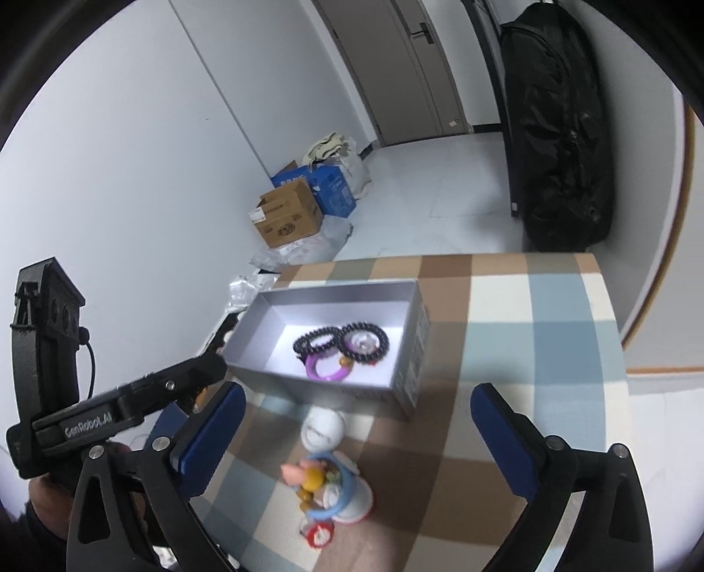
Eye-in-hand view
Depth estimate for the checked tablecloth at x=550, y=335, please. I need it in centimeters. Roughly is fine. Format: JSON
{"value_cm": 19}
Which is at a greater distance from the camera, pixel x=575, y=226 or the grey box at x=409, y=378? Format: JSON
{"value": "pixel x=575, y=226"}
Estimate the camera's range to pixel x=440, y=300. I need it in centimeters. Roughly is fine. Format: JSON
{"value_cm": 27}
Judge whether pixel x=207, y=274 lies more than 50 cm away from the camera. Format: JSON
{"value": true}
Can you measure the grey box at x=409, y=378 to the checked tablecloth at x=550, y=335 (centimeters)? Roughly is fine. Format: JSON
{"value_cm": 13}
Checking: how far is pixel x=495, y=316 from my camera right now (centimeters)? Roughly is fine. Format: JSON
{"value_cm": 23}
